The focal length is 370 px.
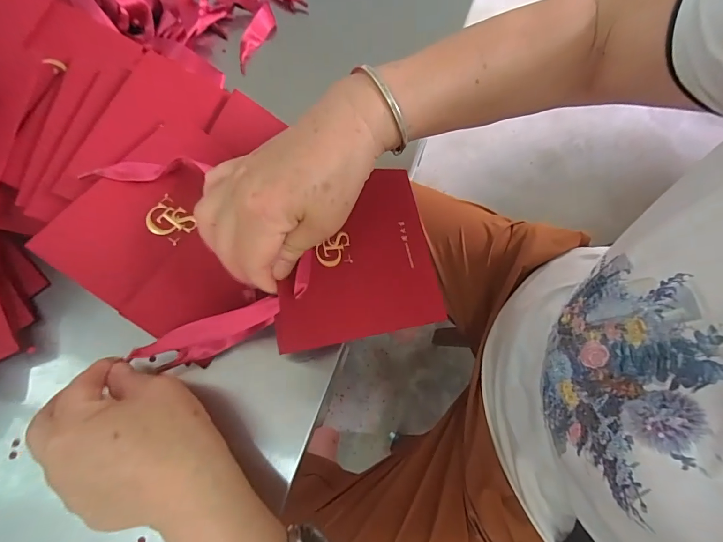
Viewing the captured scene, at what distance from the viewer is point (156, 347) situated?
0.254 metres

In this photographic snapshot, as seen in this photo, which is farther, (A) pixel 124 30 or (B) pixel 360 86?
(A) pixel 124 30

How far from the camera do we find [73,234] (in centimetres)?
25.1

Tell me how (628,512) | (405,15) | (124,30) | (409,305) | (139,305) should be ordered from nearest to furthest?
(628,512)
(139,305)
(409,305)
(124,30)
(405,15)

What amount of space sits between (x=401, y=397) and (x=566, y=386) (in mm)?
792

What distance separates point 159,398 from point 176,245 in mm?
113

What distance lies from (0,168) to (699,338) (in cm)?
49.2

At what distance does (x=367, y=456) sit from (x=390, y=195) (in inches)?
32.57

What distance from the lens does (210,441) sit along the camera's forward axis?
20.4 centimetres

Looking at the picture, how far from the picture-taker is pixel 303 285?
0.844 feet

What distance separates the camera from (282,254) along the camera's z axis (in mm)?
241

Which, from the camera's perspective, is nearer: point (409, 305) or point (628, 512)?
point (628, 512)

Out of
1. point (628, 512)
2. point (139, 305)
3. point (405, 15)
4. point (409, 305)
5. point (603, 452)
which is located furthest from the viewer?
point (405, 15)

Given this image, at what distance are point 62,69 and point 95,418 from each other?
313mm

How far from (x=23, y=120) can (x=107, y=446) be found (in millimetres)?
281

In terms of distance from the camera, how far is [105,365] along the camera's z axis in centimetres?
24.8

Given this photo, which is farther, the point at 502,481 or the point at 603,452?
the point at 502,481

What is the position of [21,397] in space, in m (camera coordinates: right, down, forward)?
(-0.248, 0.092, 0.270)

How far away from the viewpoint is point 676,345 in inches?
8.65

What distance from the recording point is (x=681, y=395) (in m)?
0.210

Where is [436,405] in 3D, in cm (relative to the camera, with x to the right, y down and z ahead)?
(20.8, 37.6, 102.9)

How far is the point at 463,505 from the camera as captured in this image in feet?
1.287

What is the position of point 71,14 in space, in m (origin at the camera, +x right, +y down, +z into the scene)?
(-0.264, -0.234, 0.336)
